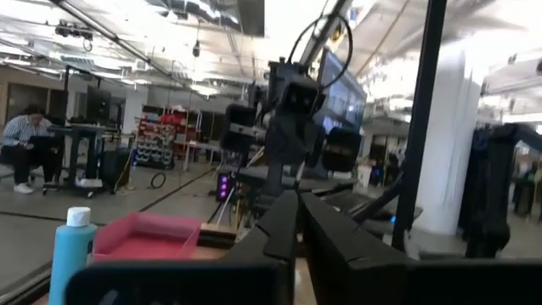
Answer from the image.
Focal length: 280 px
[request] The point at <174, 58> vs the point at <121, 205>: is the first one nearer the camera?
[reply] nope
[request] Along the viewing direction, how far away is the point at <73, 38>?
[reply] about 11.9 feet
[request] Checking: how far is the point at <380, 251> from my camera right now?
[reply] about 0.2 feet
